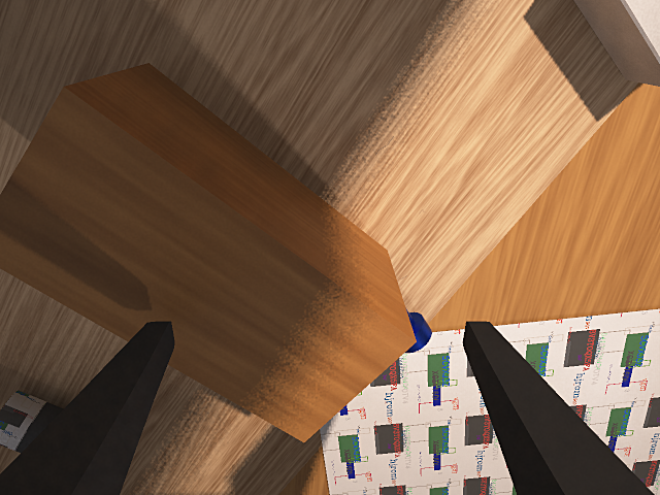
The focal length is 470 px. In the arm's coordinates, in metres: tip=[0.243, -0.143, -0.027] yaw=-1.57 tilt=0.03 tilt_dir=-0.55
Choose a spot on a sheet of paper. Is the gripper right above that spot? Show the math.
Sheet of paper: at (450, 425)
Where the gripper would land: (319, 319)
Gap right in the picture ≈ 0.076 m
Gap up in the picture ≈ -0.123 m
Picture right, in the arm's axes = (cos(yaw), sin(yaw)) = (cos(-1.57), sin(-1.57)) = (0.001, -1.000)
Picture up, in the arm's axes = (-sin(yaw), cos(yaw)) = (1.000, 0.001)
Move = gap right × picture right + gap up × picture up = 0.076 × (0.001, -1.000) + (-0.123) × (1.000, 0.001) = (-0.123, -0.076) m
New position = tip + move = (0.243, -0.143) + (-0.123, -0.076) = (0.120, -0.219) m
Distance to move = √((-0.123)² + (-0.076)²) = 0.145 m
Lined up (within 0.02 m)? 0.145 ≥ 0.02, so no
